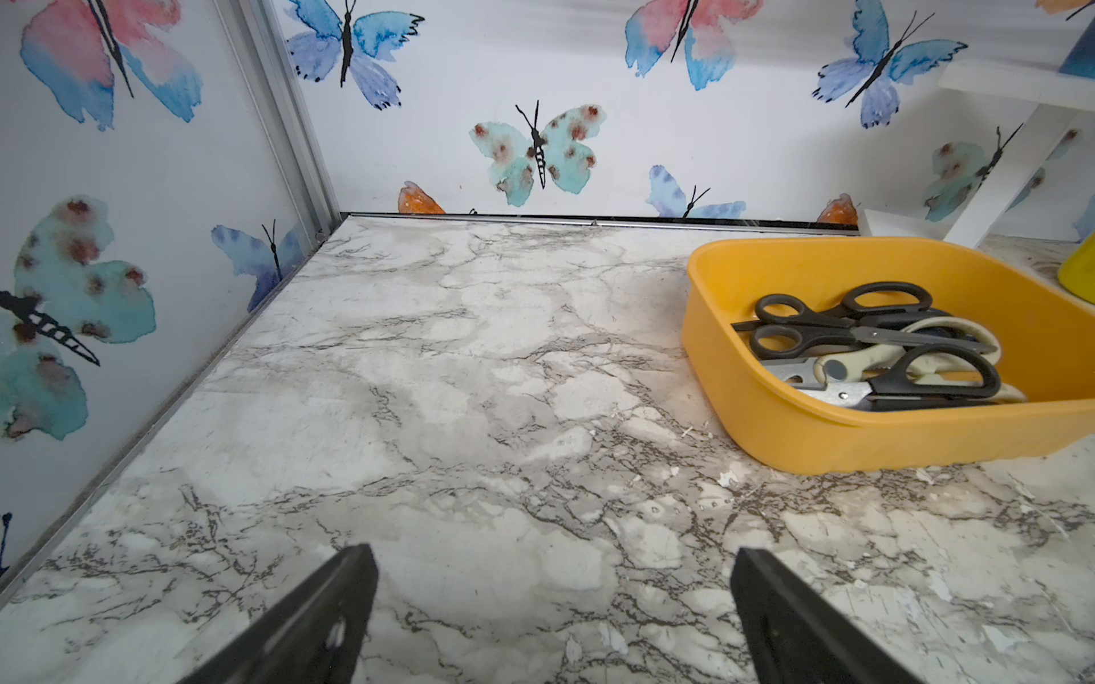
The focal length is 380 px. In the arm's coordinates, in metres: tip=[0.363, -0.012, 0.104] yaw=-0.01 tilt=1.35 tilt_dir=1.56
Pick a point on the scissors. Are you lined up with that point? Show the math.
Scissors: at (891, 317)
Where the gripper would land, going straight down: (544, 674)
Gap right in the picture ~ 0.255 m
Gap up in the picture ~ 0.194 m
Picture right, in the arm's axes = (cos(yaw), sin(yaw)) = (cos(-0.01), sin(-0.01)) = (1.000, -0.010)
Picture up, in the arm's axes = (-sin(yaw), cos(yaw)) = (0.010, 1.000)
Move = gap right * picture right + gap up * picture up = 0.255 * (1.000, -0.010) + 0.194 * (0.010, 1.000) = (0.257, 0.191) m
New position = tip + move = (0.363, -0.012) + (0.257, 0.191) = (0.620, 0.179) m
Distance to move = sqrt(0.257**2 + 0.191**2) = 0.320 m
Lined up (within 0.02 m)? 0.320 >= 0.02, so no
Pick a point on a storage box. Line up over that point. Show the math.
Storage box: at (811, 438)
Where the gripper would land, going straight down: (544, 674)
Gap right in the picture ~ 0.134 m
Gap up in the picture ~ 0.082 m
Picture right, in the arm's axes = (cos(yaw), sin(yaw)) = (cos(-0.01), sin(-0.01)) = (1.000, -0.010)
Picture up, in the arm's axes = (-sin(yaw), cos(yaw)) = (0.010, 1.000)
Move = gap right * picture right + gap up * picture up = 0.134 * (1.000, -0.010) + 0.082 * (0.010, 1.000) = (0.135, 0.081) m
New position = tip + move = (0.363, -0.012) + (0.135, 0.081) = (0.498, 0.069) m
Distance to move = sqrt(0.135**2 + 0.081**2) = 0.157 m
Already lined up (within 0.02 m)? 0.157 >= 0.02, so no
